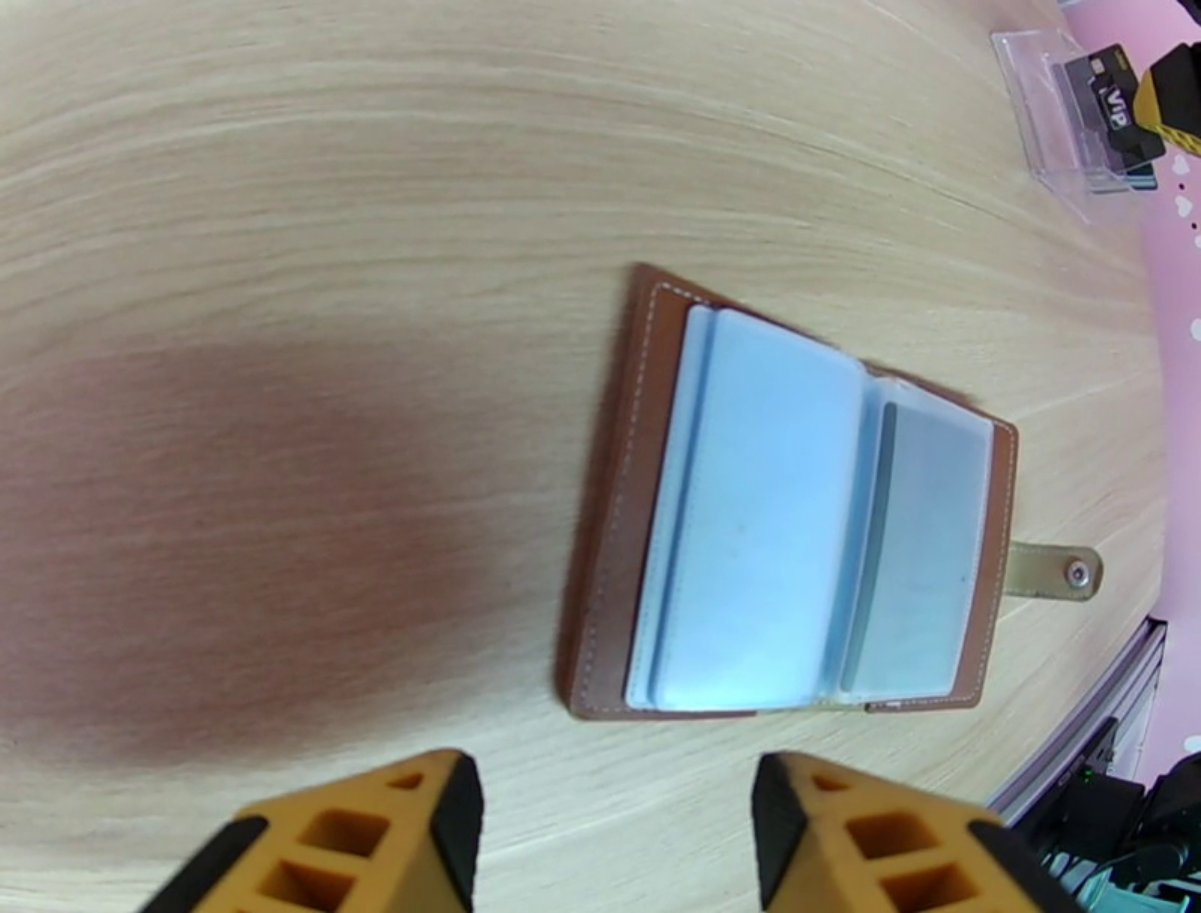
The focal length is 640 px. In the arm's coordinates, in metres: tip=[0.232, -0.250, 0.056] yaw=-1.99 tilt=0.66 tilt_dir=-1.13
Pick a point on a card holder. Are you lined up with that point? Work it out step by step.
Card holder: pixel (797, 511)
Going straight down, the gripper lands at: (514, 687)
Offset right in the image ≈ 0.068 m
Offset up in the image ≈ 0.038 m
Image right, in the arm's axes = (cos(yaw), sin(yaw)) = (cos(-1.99), sin(-1.99)) = (-0.407, -0.913)
Image up, in the arm's axes = (-sin(yaw), cos(yaw)) = (0.913, -0.407)
Move = offset right · image right + offset up · image up = 0.068 · (-0.407, -0.913) + 0.038 · (0.913, -0.407) = (0.007, -0.078) m
Target = tip + move = (0.232, -0.250) + (0.007, -0.078) = (0.239, -0.328) m
Distance to move = √(0.007² + (-0.078)²) = 0.078 m
Lined up (within 0.02 m)? 0.078 ≥ 0.02, so no
